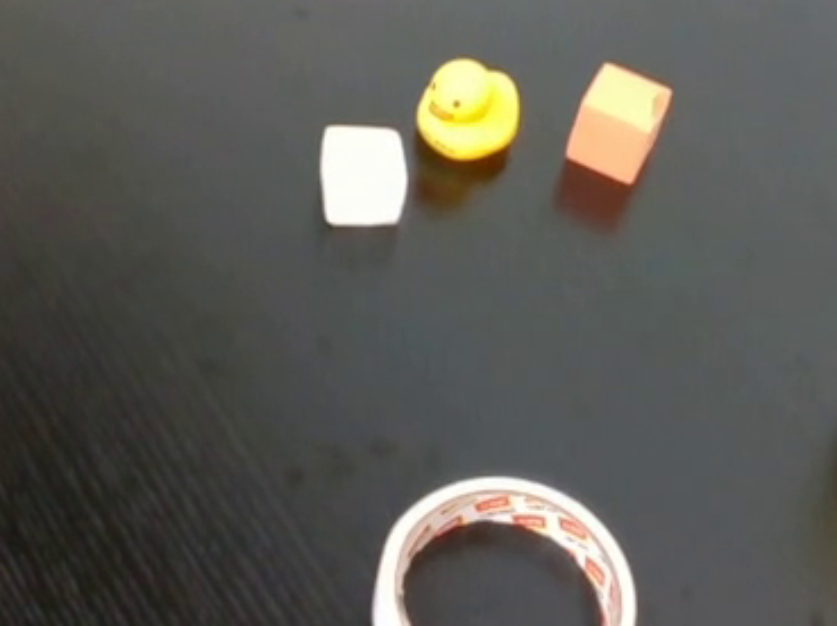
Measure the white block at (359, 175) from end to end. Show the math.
Real size ≈ 3.7 cm
Endpoints: (320, 175), (407, 175)
Size in the image = 407 − 320 = 87 px
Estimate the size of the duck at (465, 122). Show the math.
Real size ≈ 4.5 cm
Endpoints: (448, 157), (492, 70)
Size in the image = √((492 − 448)² + (157 − 70)²) = 97 px
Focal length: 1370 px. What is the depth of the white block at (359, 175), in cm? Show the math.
Depth = focal length × real size / size in the image = 1370 × 3.7 / 87 = 58.3 cm
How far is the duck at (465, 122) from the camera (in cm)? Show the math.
Depth = focal length × real size / size in the image = 1370 × 4.5 / 97 = 63.6 cm
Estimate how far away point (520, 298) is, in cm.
57.0
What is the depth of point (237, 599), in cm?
45.5
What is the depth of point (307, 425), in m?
0.506
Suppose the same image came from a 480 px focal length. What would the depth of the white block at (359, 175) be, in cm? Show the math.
Depth = focal length × real size / size in the image = 480 × 3.7 / 87 = 20.4 cm
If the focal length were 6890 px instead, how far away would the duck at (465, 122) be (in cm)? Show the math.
Depth = focal length × real size / size in the image = 6890 × 4.5 / 97 = 319.6 cm
